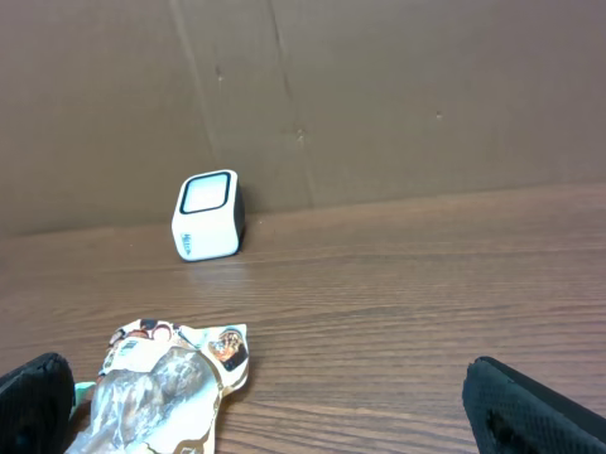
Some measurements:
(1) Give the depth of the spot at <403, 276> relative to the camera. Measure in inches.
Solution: Roughly 17.3 in.
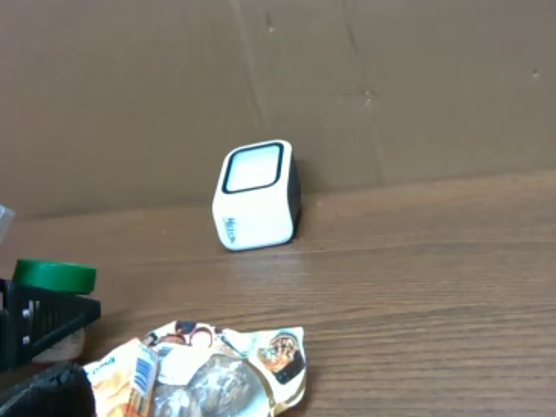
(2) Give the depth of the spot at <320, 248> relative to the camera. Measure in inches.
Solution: Roughly 21.0 in.
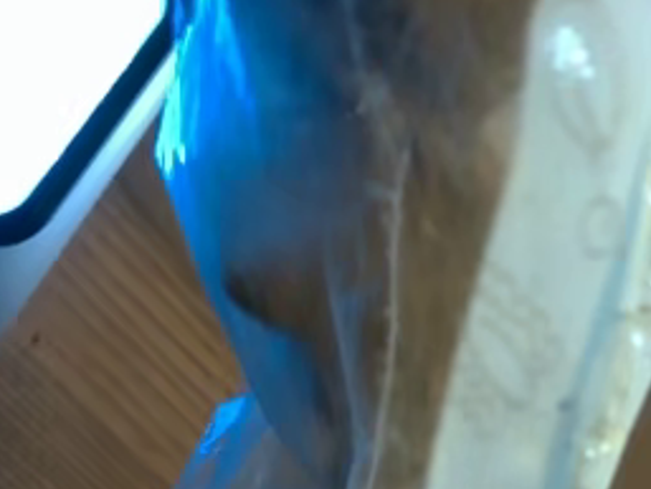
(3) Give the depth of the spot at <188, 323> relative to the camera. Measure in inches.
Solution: Roughly 11.8 in.
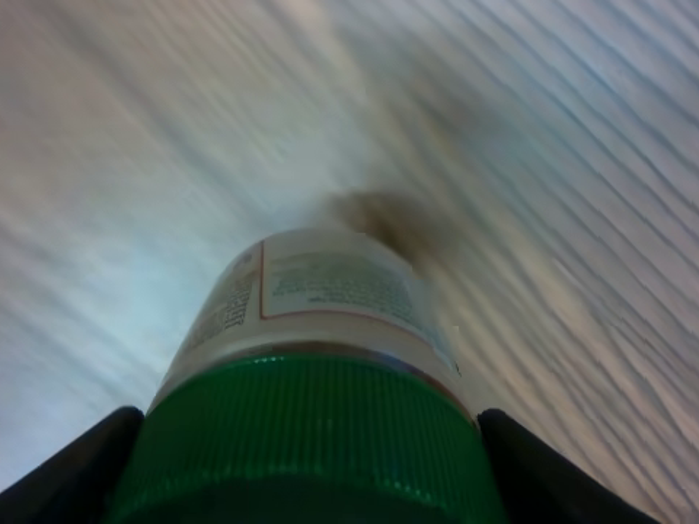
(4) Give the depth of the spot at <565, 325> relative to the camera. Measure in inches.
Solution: Roughly 7.7 in.
